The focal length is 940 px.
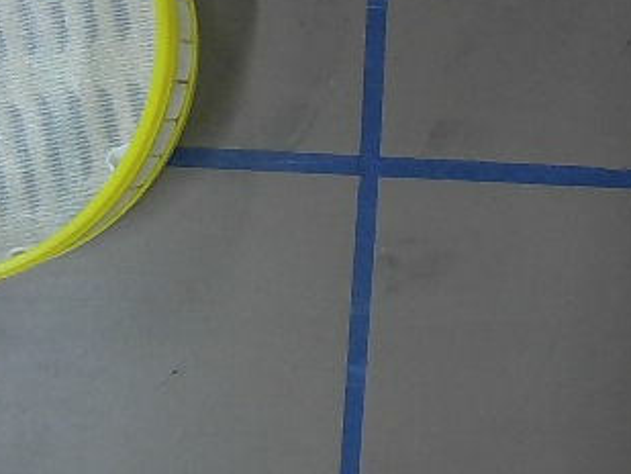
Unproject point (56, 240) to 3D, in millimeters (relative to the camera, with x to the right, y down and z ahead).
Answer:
(-111, 1, 408)

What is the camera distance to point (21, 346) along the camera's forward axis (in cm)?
48.2

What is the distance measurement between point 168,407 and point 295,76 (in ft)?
0.59

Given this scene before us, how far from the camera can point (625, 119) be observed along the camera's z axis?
1.509ft

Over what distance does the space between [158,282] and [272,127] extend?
9.7cm

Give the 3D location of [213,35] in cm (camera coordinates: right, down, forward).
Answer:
(-4.9, -9.7, 45.8)

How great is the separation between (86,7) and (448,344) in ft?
0.78

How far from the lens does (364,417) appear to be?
0.48 m

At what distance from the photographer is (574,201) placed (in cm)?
46.6

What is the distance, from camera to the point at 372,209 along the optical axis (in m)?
0.47

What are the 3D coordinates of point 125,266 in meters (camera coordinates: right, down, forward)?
(-0.095, 0.015, 0.475)

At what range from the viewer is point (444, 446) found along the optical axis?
0.48 meters

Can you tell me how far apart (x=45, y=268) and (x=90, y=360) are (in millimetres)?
52

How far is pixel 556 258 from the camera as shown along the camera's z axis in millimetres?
470

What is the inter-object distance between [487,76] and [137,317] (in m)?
0.21

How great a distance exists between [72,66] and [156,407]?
0.17m

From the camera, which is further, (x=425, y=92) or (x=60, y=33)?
(x=425, y=92)

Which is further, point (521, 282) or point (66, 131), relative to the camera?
point (521, 282)

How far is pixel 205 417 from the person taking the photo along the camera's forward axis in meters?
0.48

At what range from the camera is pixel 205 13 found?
0.46 meters
